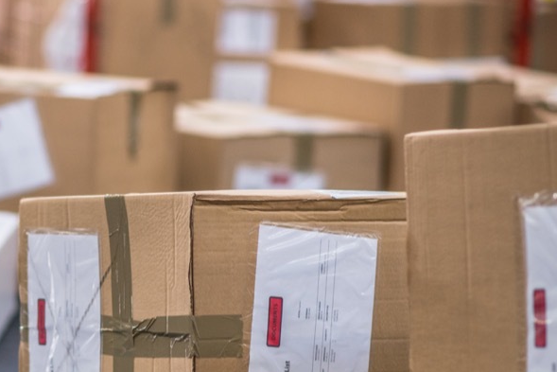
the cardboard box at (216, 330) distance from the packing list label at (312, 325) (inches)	4.2
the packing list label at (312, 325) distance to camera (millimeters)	2064
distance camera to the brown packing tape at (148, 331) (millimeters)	2102
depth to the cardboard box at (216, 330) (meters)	2.071
